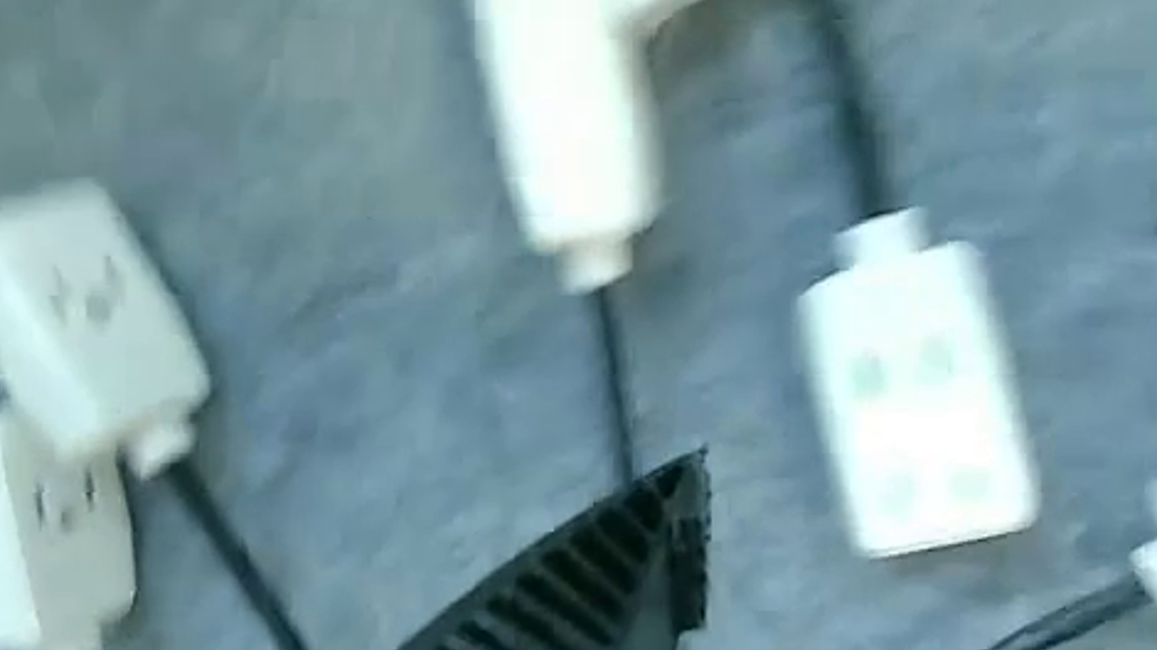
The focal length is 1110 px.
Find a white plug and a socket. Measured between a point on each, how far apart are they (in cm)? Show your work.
White plug: at (569, 65), depth ≈ 19.5 cm
Socket: at (916, 387), depth ≈ 19.5 cm
Difference across the image ≈ 8.3 cm
Depth difference = 19.5 − 19.5 = 0.0 cm
Total distance = √(difference across the image² + depth difference²) = √(8.3² + 0.0²) = 8.3 cm
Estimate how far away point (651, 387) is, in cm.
22.7
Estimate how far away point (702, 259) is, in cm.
22.2
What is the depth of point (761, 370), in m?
0.220
